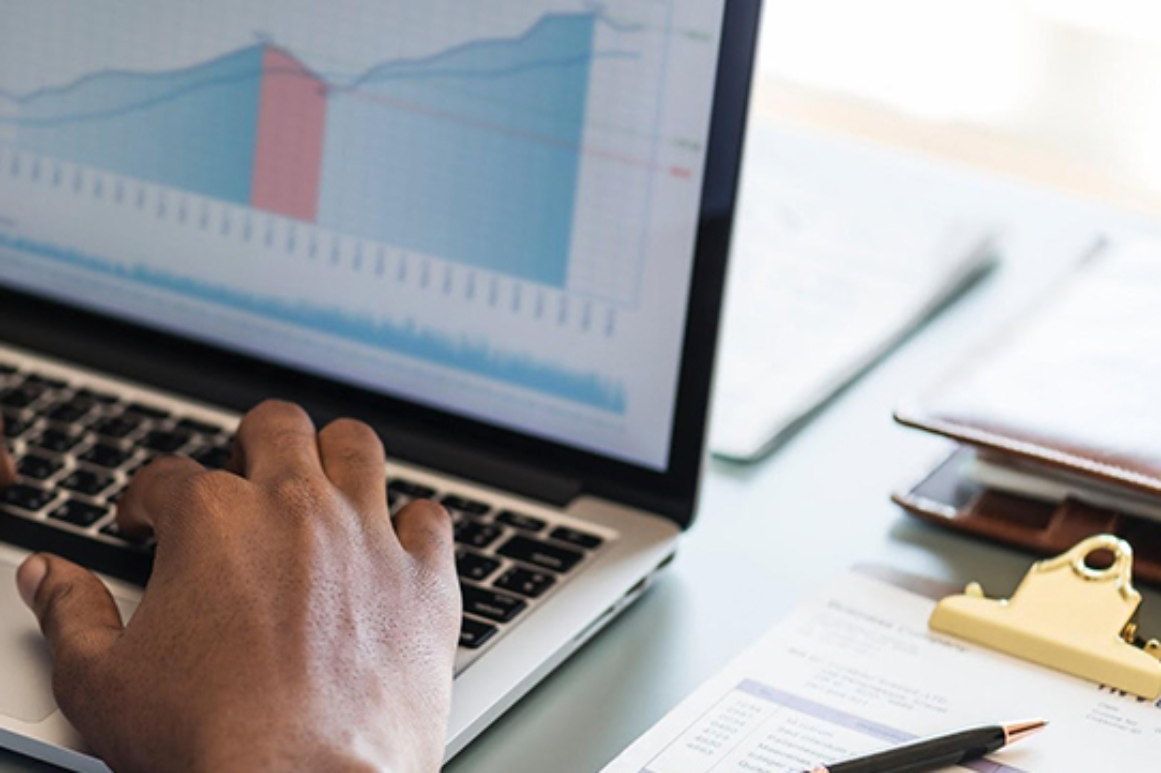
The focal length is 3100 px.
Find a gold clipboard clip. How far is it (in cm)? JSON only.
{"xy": [1065, 619], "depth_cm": 92.5}
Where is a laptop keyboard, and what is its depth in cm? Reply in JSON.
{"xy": [99, 474], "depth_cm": 98.1}
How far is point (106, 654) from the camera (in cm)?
83.7
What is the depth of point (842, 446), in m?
1.072
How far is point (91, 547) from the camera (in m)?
0.938
